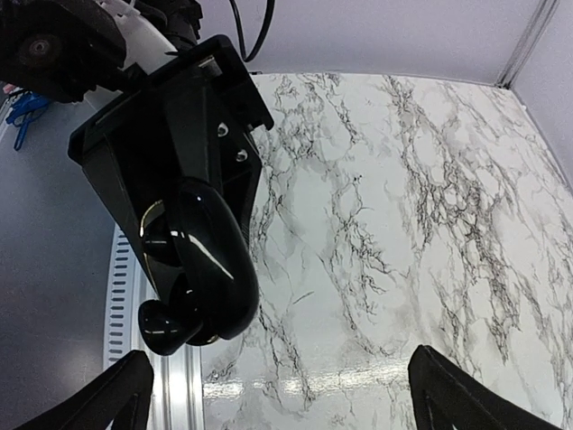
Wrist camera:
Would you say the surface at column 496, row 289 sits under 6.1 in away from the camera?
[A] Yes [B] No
[B]
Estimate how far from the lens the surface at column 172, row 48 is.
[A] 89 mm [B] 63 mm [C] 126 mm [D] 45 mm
[C]
